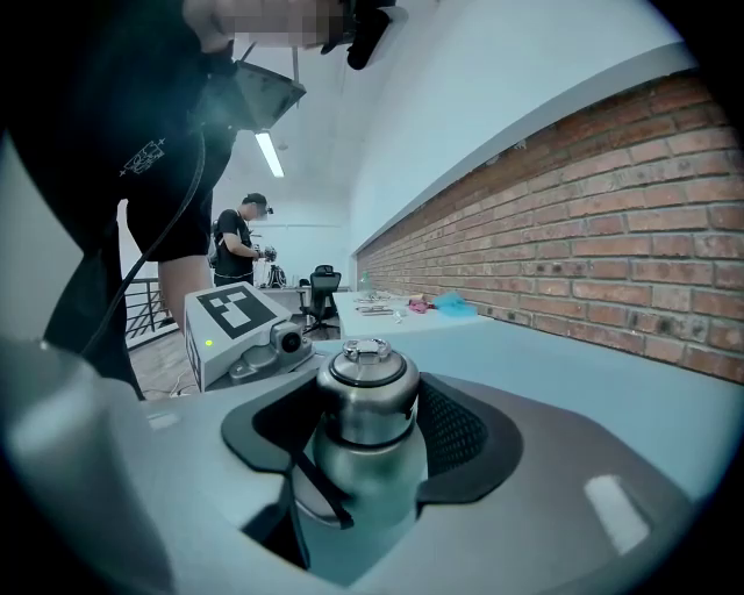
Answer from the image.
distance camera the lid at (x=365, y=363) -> Around 8.0 centimetres.
